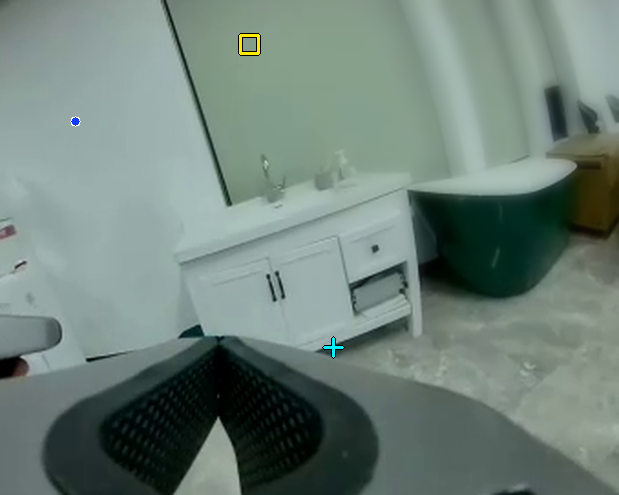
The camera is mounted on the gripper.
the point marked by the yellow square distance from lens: 1.4m
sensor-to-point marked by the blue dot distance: 1.1m
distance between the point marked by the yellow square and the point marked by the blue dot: 1.2m
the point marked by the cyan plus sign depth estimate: 1.5m
